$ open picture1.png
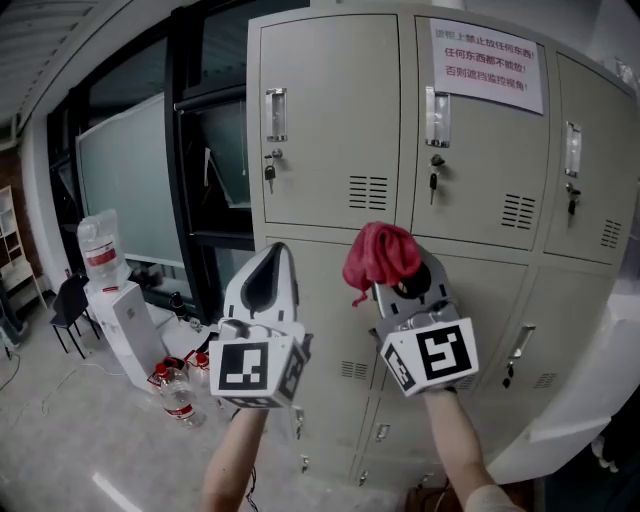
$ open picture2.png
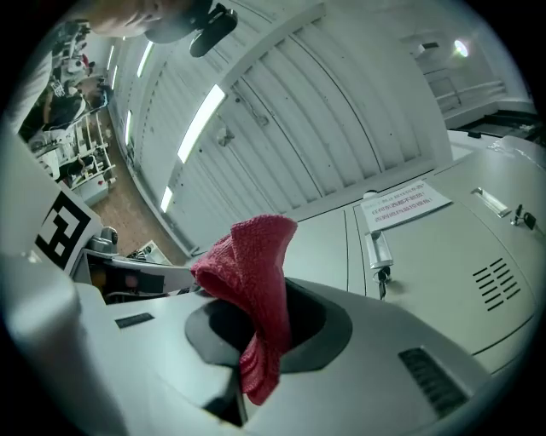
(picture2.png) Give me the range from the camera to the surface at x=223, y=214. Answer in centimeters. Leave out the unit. 245
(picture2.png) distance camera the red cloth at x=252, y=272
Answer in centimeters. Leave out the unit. 6
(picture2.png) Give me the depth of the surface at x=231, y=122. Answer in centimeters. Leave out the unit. 143
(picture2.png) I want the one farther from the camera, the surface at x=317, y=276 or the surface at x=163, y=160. surface at x=163, y=160
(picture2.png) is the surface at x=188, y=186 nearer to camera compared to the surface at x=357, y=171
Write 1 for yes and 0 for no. 0
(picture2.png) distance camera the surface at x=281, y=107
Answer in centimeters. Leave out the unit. 116
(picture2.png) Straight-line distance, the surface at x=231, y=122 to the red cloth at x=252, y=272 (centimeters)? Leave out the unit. 192
